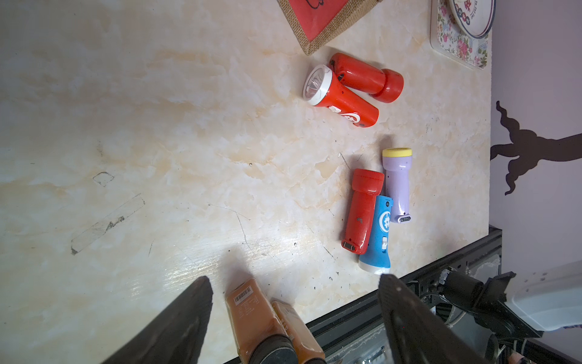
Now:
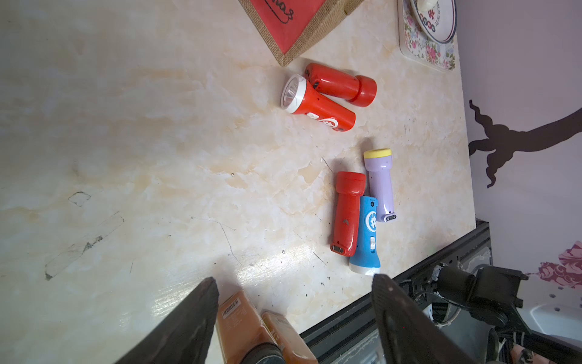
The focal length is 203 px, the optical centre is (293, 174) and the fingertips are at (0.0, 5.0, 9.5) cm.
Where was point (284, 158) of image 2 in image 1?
[302, 151]
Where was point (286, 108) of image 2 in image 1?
[309, 100]
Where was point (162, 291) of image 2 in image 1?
[178, 274]
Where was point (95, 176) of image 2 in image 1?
[118, 157]
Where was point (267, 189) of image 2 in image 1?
[283, 181]
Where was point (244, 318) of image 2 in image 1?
[256, 307]
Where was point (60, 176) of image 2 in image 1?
[85, 155]
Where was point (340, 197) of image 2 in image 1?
[355, 194]
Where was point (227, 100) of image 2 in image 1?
[249, 87]
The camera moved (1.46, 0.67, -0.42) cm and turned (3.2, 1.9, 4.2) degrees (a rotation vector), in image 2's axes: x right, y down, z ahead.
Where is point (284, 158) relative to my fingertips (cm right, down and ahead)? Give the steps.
Match in image 1: (302, 151)
Lens distortion: small
With the camera's turn undone = (302, 151) rotated by (-3.2, -1.9, -4.2) degrees = (294, 162)
Shift in x = 294 - 284 = 10 px
Pixels from centre = 294 - 293 = 1 px
Depth = (focal length * move right - pixels from centre * move ahead) / shift = (203 * 1.46 - 1 * (-0.42)) / 10 = (296.38 - (-0.42)) / 10 = 296.8 / 10 = 29.7 cm
Right of the camera ≈ -1.2 cm
Down from the camera ≈ -2.2 cm
From the fingertips = (right, down, depth) - fingertips = (-1.2, -2.2, 29.7) - (0.0, 5.0, 9.5) = (-1.2, -7.2, 20.2) cm
If I closed now, would that point be between the fingertips? no
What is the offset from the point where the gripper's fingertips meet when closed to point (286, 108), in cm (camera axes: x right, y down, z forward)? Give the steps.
Match in image 1: (309, 100)
Lens distortion: small
With the camera's turn undone = (309, 100) rotated by (-3.2, -1.9, -4.2) degrees = (297, 112)
Shift in x = 297 - 286 = 11 px
Pixels from centre = 297 - 293 = 4 px
Depth = (focal length * move right - pixels from centre * move ahead) / shift = (203 * 1.46 - 4 * (-0.42)) / 11 = (296.38 - (-1.68)) / 11 = 298.06 / 11 = 27.1 cm
Right of the camera ≈ -0.9 cm
Down from the camera ≈ -8.3 cm
From the fingertips = (right, down, depth) - fingertips = (-0.9, -8.3, 27.1) - (0.0, 5.0, 9.5) = (-0.9, -13.3, 17.6) cm
If I closed now, would that point be between the fingertips? no
